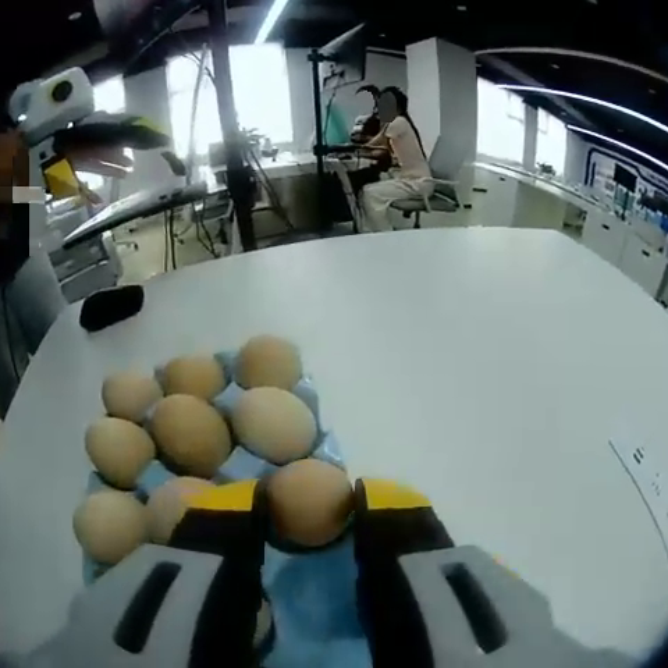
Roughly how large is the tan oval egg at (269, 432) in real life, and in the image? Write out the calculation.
Actual span ≈ 3.6 cm
Opposite edges: (258, 456), (290, 392)
Apparent span = √((290 − 258)² + (456 − 392)²) = 72 px
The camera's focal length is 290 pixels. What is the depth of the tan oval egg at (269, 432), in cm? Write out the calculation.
Distance from the camera = focal length × actual span / apparent span = 290 × 3.6 / 72 = 14.5 cm
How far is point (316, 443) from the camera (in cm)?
14.2
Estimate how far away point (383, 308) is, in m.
0.290
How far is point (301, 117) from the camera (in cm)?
315.6
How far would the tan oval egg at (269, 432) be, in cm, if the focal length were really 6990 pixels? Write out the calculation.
Distance from the camera = focal length × actual span / apparent span = 6990 × 3.6 / 72 = 349.5 cm
